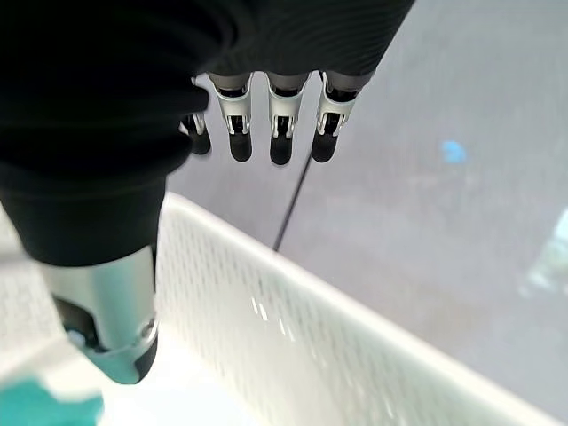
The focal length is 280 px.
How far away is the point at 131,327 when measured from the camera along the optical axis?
0.241ft

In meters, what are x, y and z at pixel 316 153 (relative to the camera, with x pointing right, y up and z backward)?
(0.032, 0.051, -0.196)

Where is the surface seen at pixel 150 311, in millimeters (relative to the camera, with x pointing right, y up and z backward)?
(-34, -24, -79)

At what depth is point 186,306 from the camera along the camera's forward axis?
0.921 feet

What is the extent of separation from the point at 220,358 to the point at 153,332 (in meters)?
0.204

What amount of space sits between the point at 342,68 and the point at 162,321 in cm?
28.8

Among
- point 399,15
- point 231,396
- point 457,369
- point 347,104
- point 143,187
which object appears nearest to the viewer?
point 143,187

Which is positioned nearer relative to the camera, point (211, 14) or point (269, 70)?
point (211, 14)

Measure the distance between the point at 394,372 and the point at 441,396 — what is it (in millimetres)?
31

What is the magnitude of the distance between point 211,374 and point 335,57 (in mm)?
280

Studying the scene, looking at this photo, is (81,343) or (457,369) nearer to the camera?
(81,343)

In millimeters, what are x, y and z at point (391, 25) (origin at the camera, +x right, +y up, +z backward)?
(33, 54, -75)

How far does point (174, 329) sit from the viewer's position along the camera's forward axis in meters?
0.291

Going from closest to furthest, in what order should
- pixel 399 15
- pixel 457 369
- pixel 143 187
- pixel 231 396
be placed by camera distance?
pixel 143 187, pixel 399 15, pixel 457 369, pixel 231 396

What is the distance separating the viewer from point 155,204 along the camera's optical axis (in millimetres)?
60

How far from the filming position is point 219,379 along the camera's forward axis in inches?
10.50

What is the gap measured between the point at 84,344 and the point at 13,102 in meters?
0.054

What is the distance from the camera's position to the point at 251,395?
0.251 metres

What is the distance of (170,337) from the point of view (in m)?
0.292

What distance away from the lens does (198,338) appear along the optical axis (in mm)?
279

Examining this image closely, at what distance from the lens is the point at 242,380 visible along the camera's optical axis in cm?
25.6

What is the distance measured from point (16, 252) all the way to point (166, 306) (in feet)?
0.449

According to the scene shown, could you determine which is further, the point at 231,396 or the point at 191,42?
the point at 231,396
